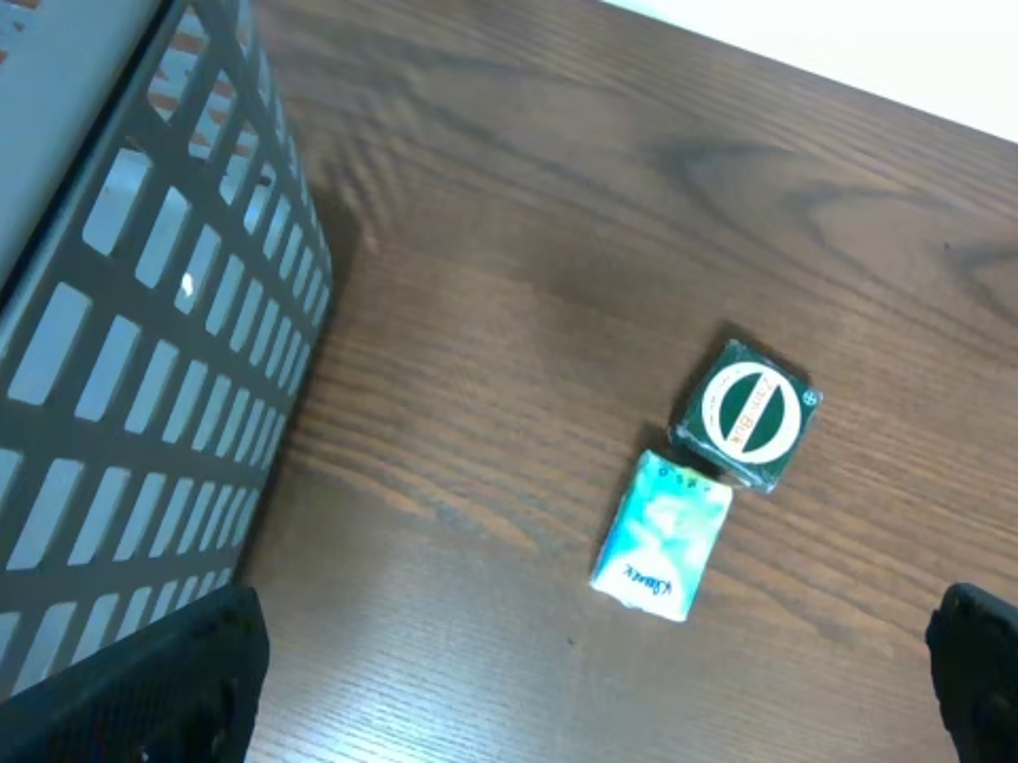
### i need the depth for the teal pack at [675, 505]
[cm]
35.5 cm

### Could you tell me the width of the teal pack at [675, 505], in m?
0.051 m

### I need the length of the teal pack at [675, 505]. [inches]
2.9 in

